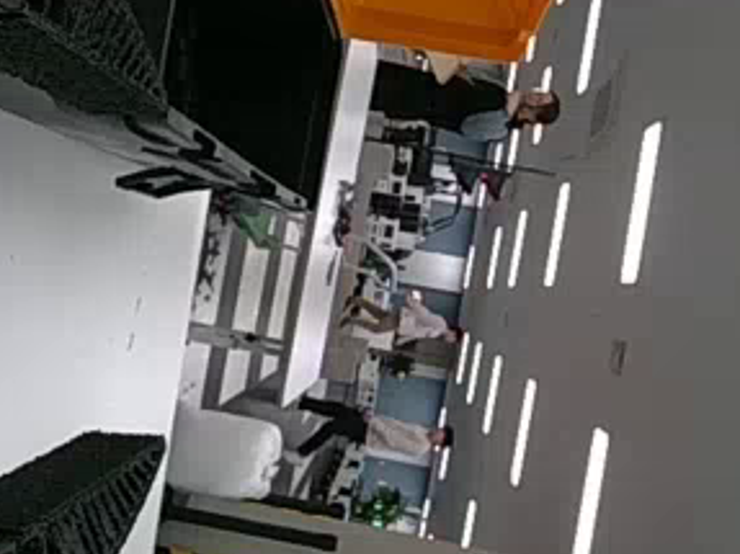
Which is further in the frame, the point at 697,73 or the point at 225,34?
the point at 697,73

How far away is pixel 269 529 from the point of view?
2478 millimetres

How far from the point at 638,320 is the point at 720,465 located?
4.894 feet

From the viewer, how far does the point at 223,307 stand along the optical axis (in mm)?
3182

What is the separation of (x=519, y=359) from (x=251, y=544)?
5505 millimetres

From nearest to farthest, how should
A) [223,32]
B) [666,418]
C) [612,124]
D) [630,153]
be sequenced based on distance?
[223,32], [666,418], [630,153], [612,124]

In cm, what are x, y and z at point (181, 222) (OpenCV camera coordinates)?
(-20.3, -5.9, 60.5)

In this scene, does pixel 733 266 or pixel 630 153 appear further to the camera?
pixel 630 153

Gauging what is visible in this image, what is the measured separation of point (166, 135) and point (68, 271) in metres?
0.24

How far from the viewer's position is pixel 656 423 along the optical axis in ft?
11.58

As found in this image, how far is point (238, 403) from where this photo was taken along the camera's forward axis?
3797 millimetres

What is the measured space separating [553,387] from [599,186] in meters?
2.12

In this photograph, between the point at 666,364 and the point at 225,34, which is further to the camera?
the point at 666,364

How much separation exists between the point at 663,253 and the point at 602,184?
1.83 m

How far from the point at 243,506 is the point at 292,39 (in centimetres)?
276.5

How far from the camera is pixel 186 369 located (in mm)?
2782

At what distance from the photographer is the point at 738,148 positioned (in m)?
3.19

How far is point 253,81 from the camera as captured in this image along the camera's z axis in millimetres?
561

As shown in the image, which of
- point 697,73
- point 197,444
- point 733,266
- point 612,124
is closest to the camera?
point 197,444

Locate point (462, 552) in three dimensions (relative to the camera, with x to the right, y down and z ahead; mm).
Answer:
(492, 1466, 2959)

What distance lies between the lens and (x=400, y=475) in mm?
11659

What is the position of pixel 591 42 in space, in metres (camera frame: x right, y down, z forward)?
(2.709, -2.874, 6.757)

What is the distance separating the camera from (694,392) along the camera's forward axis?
123.96 inches
